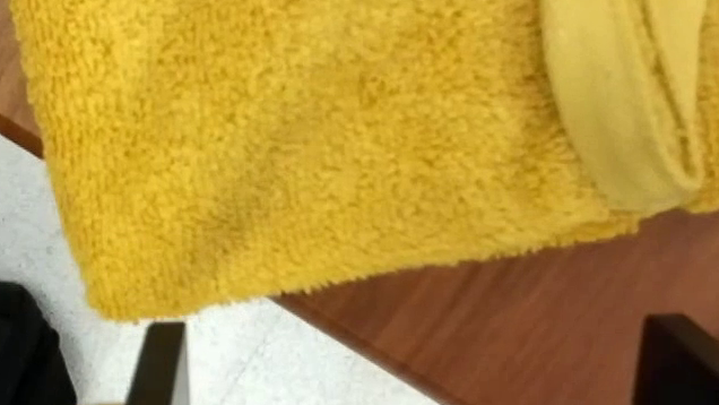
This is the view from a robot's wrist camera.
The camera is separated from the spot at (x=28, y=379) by eighty-six centimetres.
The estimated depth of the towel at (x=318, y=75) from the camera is sixteen centimetres.
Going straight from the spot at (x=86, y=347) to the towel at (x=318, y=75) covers eighty-six centimetres.
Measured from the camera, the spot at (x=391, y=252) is sixteen centimetres away.
